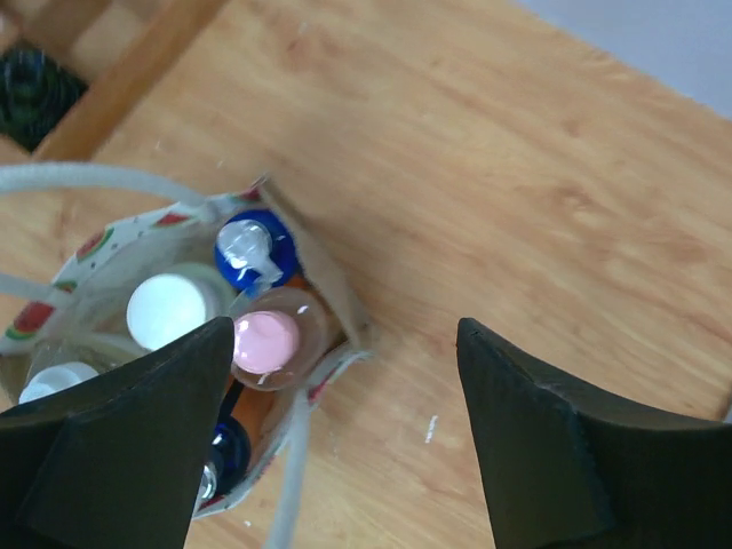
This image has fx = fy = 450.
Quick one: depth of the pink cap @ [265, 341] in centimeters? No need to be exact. 21cm or so.
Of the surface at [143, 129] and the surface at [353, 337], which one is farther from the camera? Probably the surface at [143, 129].
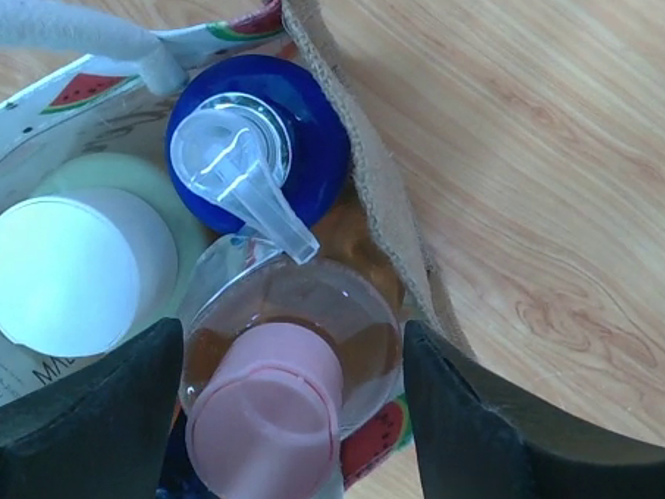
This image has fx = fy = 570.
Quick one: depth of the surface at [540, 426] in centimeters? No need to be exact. 8cm or so.
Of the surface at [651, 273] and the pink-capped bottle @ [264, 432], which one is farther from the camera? Probably the surface at [651, 273].
